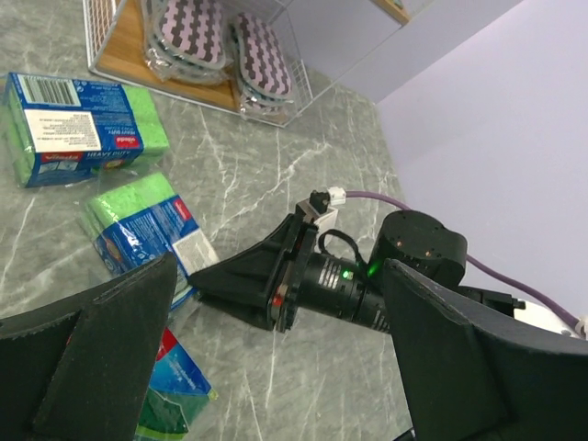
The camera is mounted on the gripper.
[request] The surface at (31, 190): how much farther than the surface at (132, 380)?
A) 35 centimeters
B) 58 centimeters
C) 13 centimeters
D) 21 centimeters
[reply] D) 21 centimeters
[request] Quick check: how far is the surface at (123, 48) from the surface at (213, 380)?
A) 28 centimeters
B) 40 centimeters
[reply] B) 40 centimeters
[request] distance from camera to the surface at (482, 260)?
A) 34 centimeters
B) 74 centimeters
[reply] B) 74 centimeters
[request] Is it the case that the surface at (123, 48) is closer to the camera than the surface at (213, 380)?
A) Yes
B) No
[reply] B) No
[request] camera to the surface at (108, 411) distance pls
A) 5 centimeters
B) 10 centimeters
[reply] B) 10 centimeters
[request] What distance separates the surface at (290, 421) from the camera?
A) 21 centimeters
B) 42 centimeters
[reply] B) 42 centimeters
[request] How far is the surface at (290, 421) to the surface at (132, 380)?
A) 36 centimeters
B) 57 centimeters
C) 90 centimeters
[reply] A) 36 centimeters
